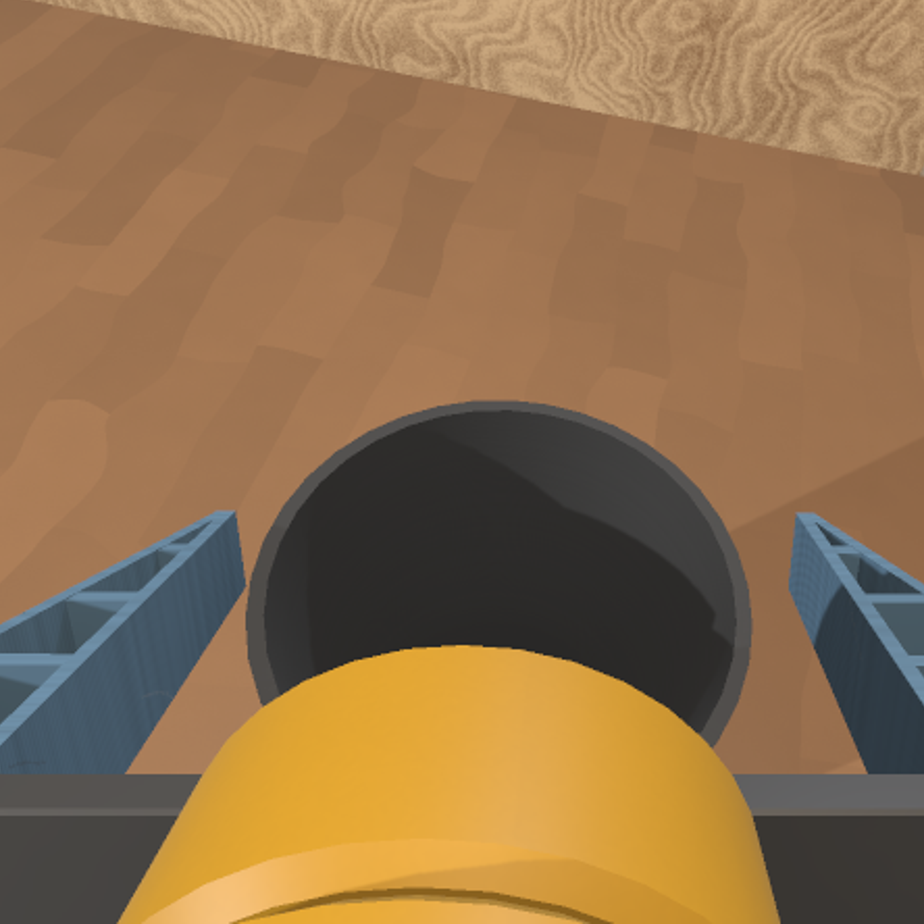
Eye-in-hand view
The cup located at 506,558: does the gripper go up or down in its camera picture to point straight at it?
Down

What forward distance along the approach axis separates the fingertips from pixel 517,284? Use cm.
22 centimeters

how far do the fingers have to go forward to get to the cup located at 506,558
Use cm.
5 centimeters

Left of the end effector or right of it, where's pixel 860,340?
Right

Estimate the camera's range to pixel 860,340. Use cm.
37 centimeters

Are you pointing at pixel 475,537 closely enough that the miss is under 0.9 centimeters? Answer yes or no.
No

